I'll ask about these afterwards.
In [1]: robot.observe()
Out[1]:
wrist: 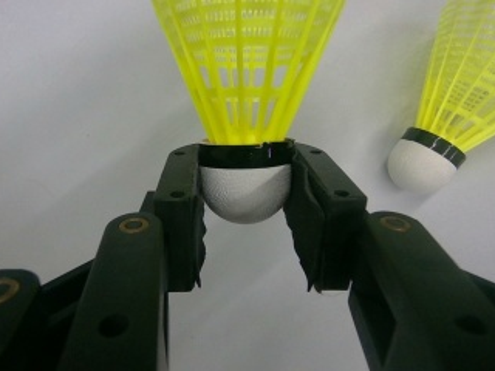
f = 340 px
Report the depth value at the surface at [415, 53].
17.7 cm
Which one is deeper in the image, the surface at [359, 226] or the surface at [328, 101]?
The surface at [328, 101]
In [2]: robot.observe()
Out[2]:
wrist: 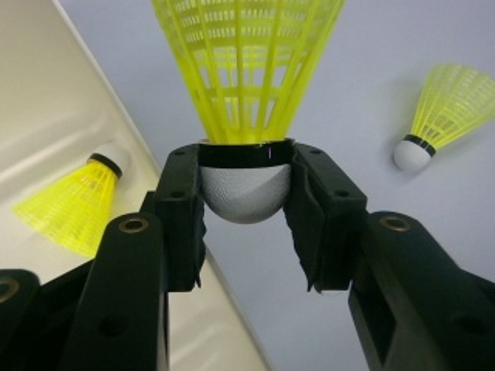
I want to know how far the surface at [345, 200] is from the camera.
7.8 cm
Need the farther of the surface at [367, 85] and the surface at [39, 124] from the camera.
The surface at [367, 85]
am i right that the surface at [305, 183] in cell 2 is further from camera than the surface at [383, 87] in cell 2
No
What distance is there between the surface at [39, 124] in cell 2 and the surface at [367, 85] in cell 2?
27.7 cm
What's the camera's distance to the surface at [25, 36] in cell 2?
26.6 cm
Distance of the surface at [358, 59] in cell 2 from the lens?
31.0 cm
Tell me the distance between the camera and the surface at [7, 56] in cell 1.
15.0 cm
